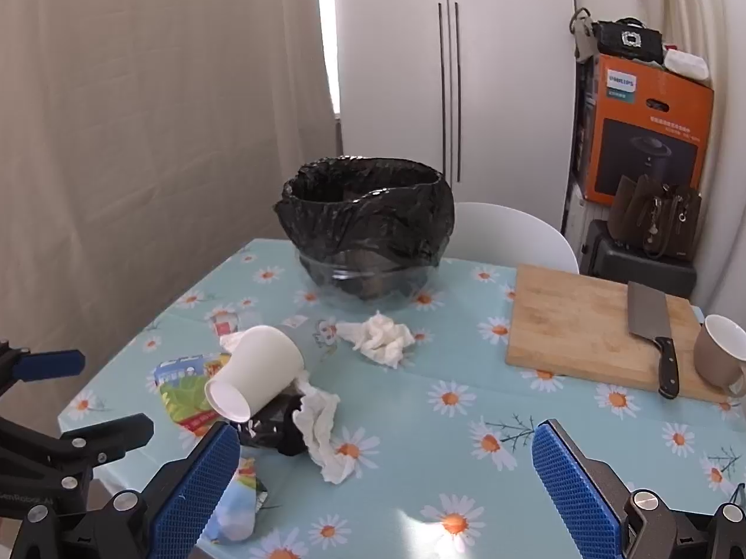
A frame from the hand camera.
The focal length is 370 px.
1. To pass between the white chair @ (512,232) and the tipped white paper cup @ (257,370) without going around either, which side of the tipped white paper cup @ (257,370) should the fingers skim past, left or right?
right
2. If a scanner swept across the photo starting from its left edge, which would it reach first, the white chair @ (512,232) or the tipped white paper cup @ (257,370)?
the tipped white paper cup
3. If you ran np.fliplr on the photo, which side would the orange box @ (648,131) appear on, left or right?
left
